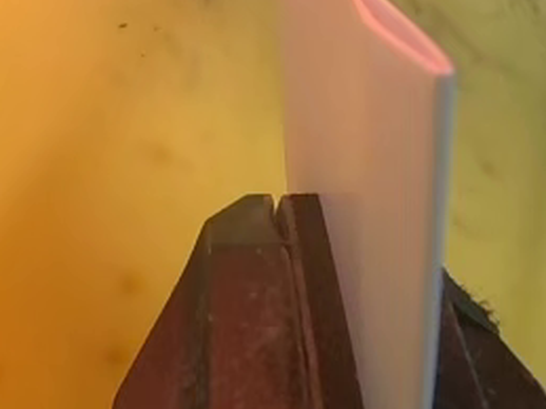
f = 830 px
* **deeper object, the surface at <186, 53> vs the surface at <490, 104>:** the surface at <490, 104>
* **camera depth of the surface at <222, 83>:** 19.2 cm
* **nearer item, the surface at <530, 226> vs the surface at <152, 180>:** the surface at <152, 180>
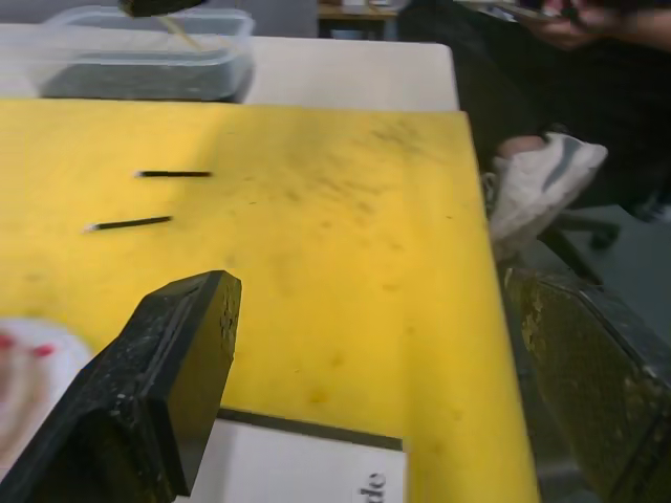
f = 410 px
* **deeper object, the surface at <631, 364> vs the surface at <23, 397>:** the surface at <23, 397>
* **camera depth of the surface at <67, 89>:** 38.4 cm
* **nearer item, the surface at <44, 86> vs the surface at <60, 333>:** the surface at <60, 333>
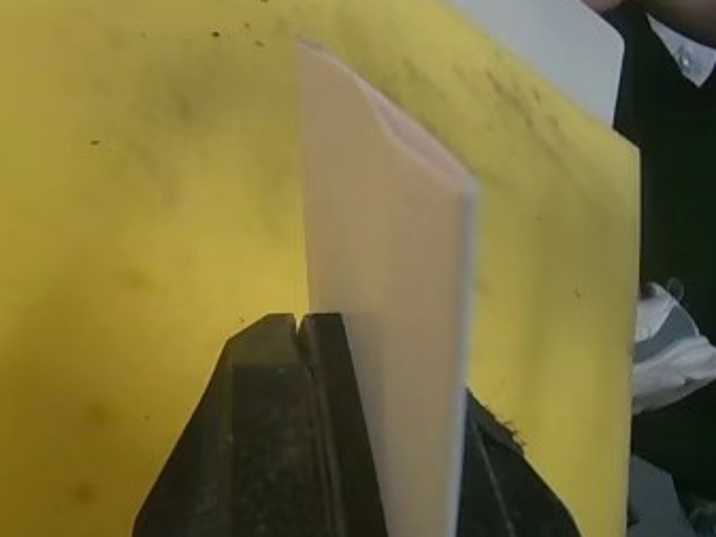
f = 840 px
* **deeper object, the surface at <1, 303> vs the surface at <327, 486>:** the surface at <1, 303>
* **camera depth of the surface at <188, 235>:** 17.6 cm
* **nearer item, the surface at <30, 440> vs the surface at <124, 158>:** the surface at <30, 440>
